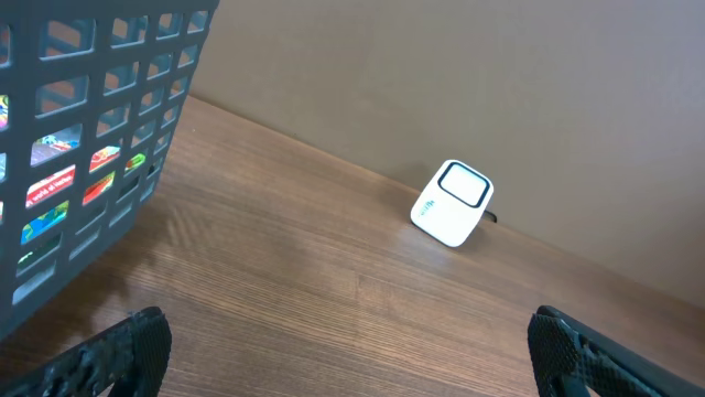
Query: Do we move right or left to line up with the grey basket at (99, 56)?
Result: Left
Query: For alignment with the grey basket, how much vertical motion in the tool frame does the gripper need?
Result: 61 mm up
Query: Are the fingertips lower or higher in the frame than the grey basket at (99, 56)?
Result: Lower
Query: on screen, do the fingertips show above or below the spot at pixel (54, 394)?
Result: Above
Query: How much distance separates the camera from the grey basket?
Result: 146 mm
